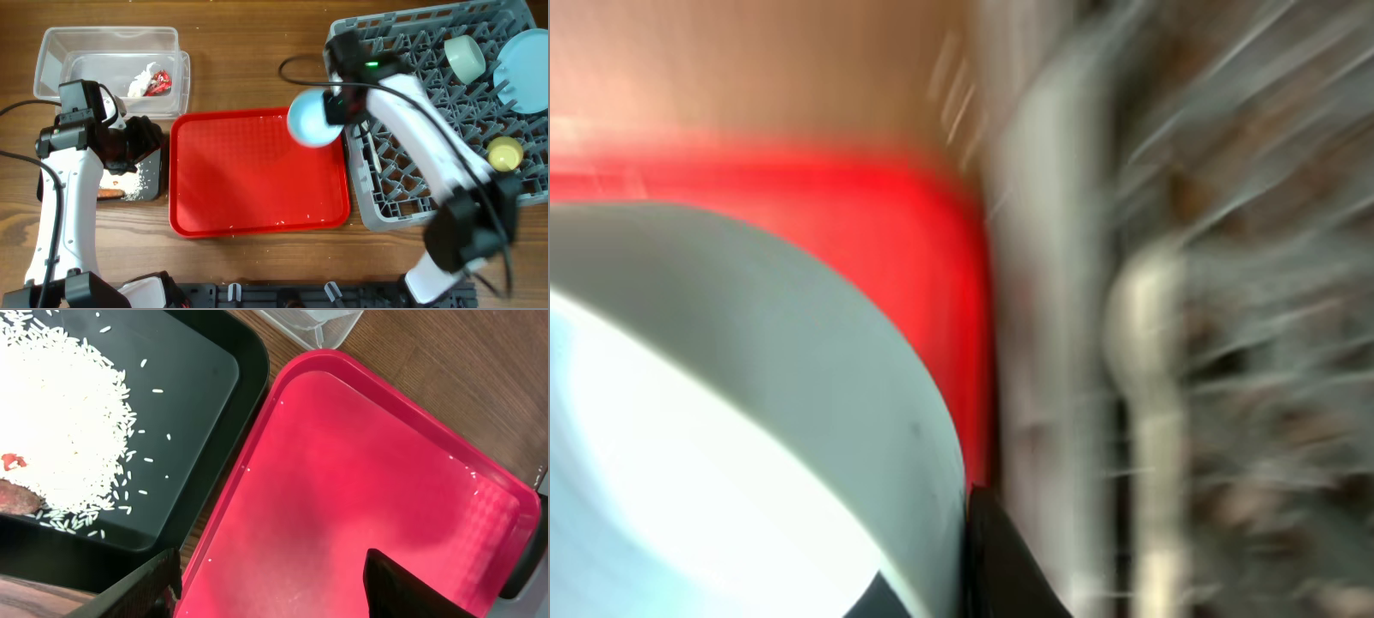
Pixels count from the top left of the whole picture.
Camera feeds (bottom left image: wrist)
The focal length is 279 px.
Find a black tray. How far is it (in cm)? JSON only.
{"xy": [201, 361], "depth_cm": 19.3}
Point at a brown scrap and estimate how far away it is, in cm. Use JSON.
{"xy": [17, 496], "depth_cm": 16.5}
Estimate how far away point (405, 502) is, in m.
0.290
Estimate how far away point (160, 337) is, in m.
0.181
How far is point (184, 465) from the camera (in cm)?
20.7
